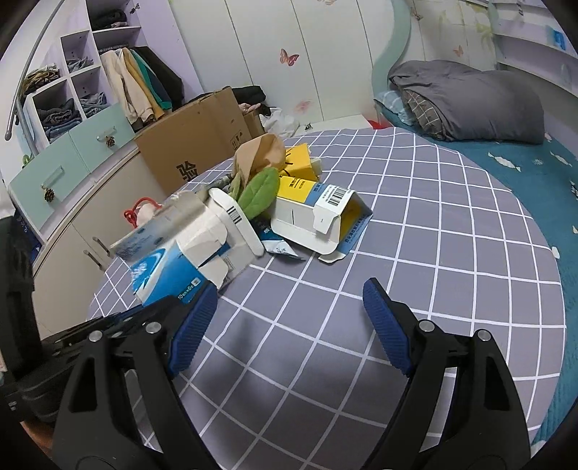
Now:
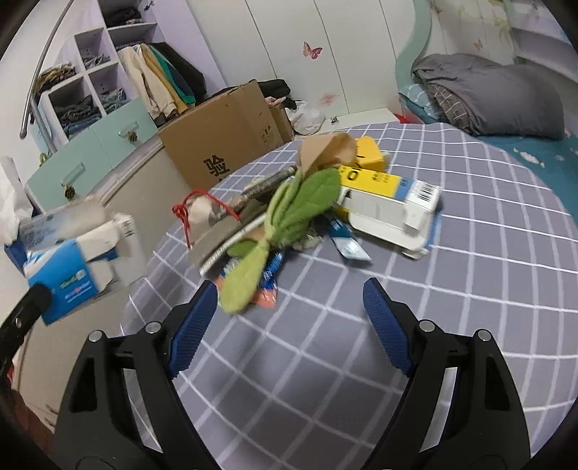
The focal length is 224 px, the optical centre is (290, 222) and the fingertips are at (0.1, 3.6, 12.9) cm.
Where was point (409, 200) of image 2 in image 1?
[318, 205]
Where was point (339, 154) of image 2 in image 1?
[267, 159]
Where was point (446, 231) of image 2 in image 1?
[369, 237]
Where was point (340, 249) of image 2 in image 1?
[271, 251]
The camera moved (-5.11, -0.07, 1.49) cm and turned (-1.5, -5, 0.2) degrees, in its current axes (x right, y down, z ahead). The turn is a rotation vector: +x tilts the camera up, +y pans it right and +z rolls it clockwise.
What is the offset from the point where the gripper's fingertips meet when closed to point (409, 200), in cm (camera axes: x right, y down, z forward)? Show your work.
Match in image 1: (318, 205)
Lens distortion: too large to triangulate
Estimated depth ≈ 14.3 cm
Right of the camera ≈ 8.5 cm
Down from the camera ≈ -1.6 cm
From the fingertips = (right, down, depth) - fingertips = (8.5, -1.6, 14.3) - (0.1, 3.6, 12.9) = (8.4, -5.2, 1.4) cm
Between the fingers? no
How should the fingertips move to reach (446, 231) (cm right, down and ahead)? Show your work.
Match in image 1: (369, 237)
Lens distortion: too large to triangulate
Estimated depth ≈ 15.9 cm
Right of the camera ≈ 13.5 cm
Down from the camera ≈ 0.8 cm
From the fingertips = (right, down, depth) - fingertips = (13.5, 0.8, 15.9) - (0.1, 3.6, 12.9) = (13.4, -2.8, 3.0) cm
Between the fingers? no
